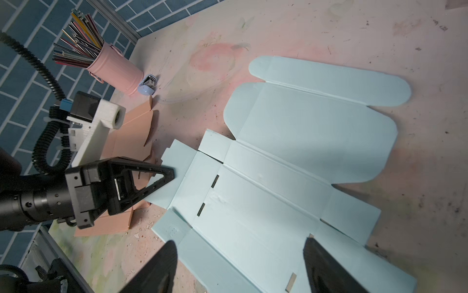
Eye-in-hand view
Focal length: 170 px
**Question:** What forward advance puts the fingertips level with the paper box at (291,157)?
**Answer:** Close to 13.1 centimeters.

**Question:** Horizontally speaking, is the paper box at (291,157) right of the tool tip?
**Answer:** yep

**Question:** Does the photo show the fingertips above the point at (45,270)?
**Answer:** Yep.

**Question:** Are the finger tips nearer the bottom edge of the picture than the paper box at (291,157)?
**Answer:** Yep.

